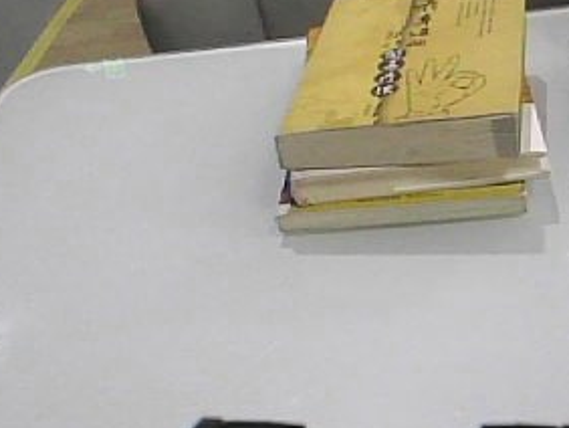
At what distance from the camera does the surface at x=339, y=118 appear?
0.593 metres.
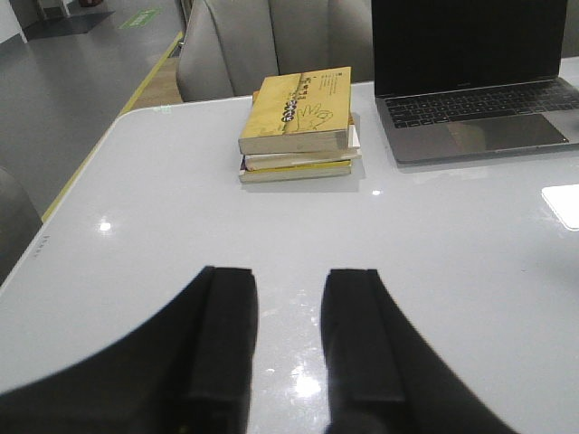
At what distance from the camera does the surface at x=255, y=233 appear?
0.522 metres.
